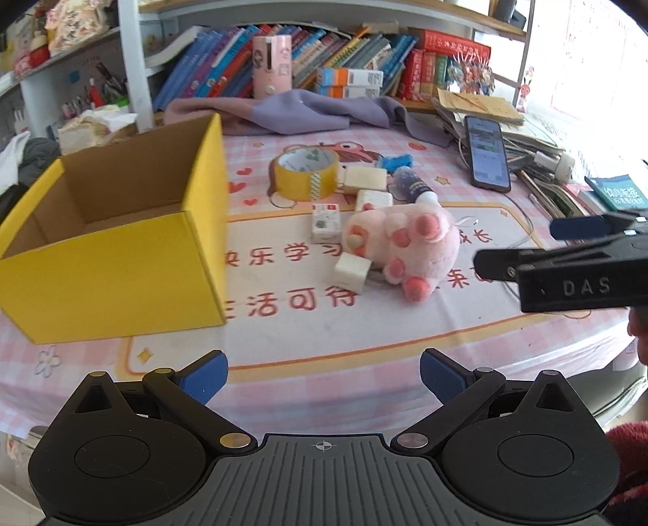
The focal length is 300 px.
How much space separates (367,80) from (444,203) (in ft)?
1.304

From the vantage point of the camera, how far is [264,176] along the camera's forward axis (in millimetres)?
422

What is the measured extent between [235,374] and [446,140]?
0.604 m

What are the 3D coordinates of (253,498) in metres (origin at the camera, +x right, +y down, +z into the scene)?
(-0.013, 0.039, 0.042)

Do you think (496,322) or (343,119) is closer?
(496,322)

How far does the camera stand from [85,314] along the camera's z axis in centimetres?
19.6

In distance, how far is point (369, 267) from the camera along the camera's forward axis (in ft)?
0.914

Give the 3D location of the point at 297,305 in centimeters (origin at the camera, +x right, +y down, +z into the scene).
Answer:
(-2.5, 2.3, 26.6)

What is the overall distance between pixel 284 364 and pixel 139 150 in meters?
0.306

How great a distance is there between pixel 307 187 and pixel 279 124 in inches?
9.35

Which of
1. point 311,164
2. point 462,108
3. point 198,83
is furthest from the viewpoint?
point 198,83

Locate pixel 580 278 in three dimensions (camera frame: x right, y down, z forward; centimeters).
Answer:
(10.1, 0.0, 8.8)

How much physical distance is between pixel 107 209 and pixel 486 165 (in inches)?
23.51

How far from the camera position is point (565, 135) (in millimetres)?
744

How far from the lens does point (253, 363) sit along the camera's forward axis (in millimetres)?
226

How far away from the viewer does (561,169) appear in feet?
1.279

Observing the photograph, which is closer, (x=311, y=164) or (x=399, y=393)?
(x=399, y=393)

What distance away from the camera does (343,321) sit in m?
0.256

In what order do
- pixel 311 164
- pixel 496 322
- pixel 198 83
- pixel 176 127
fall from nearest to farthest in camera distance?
pixel 496 322, pixel 176 127, pixel 311 164, pixel 198 83

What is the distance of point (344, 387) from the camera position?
8.52 inches

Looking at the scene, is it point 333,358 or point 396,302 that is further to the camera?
point 396,302

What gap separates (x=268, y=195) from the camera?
1.263ft

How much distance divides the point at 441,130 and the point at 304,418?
0.681 m
